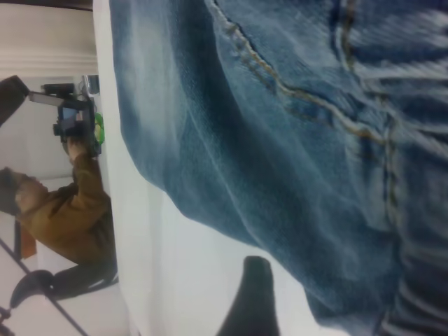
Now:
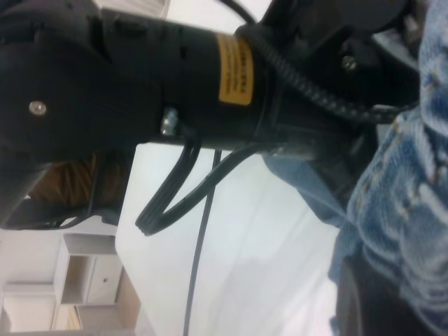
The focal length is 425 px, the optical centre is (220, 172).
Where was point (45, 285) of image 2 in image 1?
out of view
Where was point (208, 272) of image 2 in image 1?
[158, 288]
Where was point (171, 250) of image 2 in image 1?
[141, 277]
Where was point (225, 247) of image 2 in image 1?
[161, 260]
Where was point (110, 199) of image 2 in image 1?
hidden
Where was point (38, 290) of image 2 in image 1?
out of view
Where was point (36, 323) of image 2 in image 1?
out of view
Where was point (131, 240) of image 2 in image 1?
[125, 277]
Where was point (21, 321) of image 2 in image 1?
out of view
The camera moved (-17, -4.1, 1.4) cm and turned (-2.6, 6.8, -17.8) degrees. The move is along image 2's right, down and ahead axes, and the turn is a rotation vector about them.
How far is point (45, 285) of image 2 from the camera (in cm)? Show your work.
Match in image 1: out of view, so can't triangulate
Depth ≈ 355.0 cm
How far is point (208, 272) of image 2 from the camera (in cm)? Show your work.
Match in image 1: (158, 288)
Lens distortion: small
Without the rotation = (158, 288) rotated by (2.6, -6.8, 17.8) degrees = (76, 238)
Disparity in x = 76 - 208 = -132 px
Pixels from centre = 76 - 220 = -144 px
Depth = (focal length · move right - pixels from centre · move ahead) / disparity = (425 · (-17) - (-144) · 1.4) / (-132) = (-7225 - (-201.6)) / (-132) = -7023.4 / (-132) = 53.2 cm
